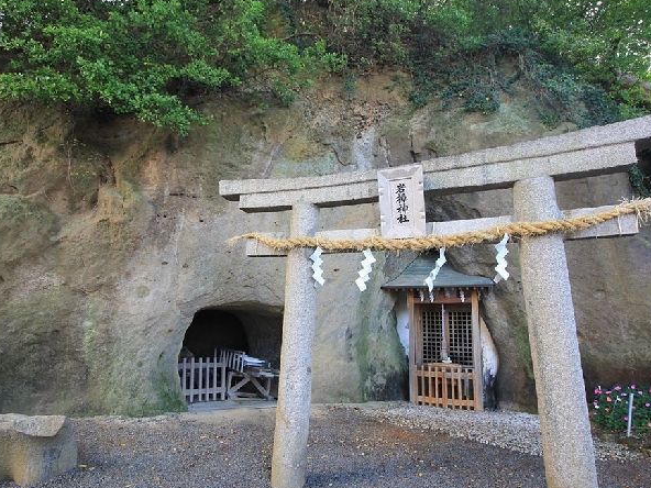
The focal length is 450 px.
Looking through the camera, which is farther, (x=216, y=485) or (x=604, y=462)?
(x=604, y=462)

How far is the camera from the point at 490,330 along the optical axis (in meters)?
9.75

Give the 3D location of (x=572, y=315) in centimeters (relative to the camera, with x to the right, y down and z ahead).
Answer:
(199, 59, 377)

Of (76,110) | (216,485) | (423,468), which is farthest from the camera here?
(76,110)

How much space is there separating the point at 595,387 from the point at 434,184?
6304 millimetres

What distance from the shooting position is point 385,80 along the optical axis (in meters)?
10.9

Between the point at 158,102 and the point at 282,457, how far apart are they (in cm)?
529

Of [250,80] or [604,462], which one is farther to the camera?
[250,80]

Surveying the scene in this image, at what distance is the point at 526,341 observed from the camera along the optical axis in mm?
9398

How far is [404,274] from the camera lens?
1056cm

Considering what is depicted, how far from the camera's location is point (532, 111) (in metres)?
10.2

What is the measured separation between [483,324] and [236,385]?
5.62 m

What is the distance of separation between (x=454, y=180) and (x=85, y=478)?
458 centimetres

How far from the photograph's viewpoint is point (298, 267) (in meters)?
4.79

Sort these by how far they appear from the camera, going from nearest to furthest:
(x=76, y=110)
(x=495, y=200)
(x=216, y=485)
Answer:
(x=216, y=485), (x=76, y=110), (x=495, y=200)

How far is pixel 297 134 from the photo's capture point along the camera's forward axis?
9.54m

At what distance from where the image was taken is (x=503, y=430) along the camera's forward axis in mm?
7098

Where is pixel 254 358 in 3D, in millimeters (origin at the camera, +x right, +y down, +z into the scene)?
(-1671, 2698, 10474)

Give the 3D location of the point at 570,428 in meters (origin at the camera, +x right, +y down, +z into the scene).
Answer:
(1.87, 1.41, 3.54)

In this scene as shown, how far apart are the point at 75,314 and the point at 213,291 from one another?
2.30m

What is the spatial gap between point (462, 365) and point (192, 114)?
7.40 metres

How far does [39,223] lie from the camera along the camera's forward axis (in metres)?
7.10

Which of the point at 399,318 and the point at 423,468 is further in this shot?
the point at 399,318
